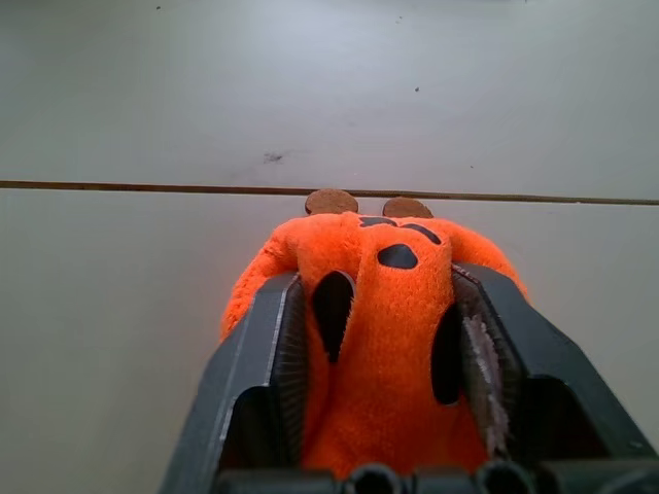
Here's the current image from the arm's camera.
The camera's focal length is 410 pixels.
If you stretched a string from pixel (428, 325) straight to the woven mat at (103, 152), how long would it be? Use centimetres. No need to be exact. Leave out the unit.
Woven mat not found.
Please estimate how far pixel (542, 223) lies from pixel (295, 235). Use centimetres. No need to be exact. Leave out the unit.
9
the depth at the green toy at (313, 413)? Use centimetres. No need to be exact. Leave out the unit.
Not visible.
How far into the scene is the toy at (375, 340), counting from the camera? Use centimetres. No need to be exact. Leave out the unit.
8
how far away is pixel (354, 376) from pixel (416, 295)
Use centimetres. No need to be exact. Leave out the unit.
2
